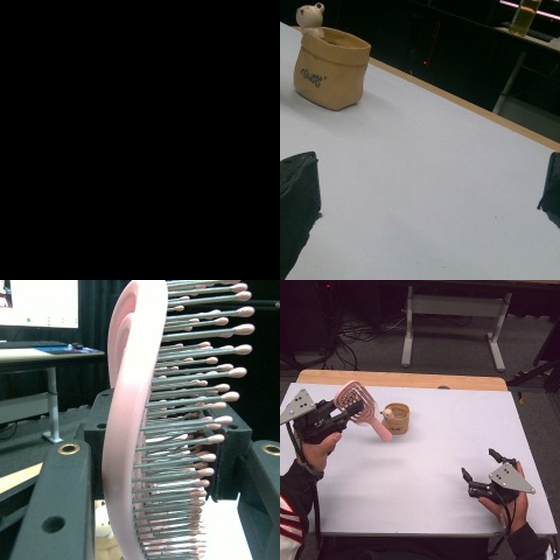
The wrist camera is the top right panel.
Is the tan sack-shaped pot located at 332,72 small enough across to fit a 5cm opening? (yes/no)
no
how far is the white table located at 424,183 from the tan sack-shaped pot located at 332,72 in real life
I need it in centimetres. No need to be exact.
16
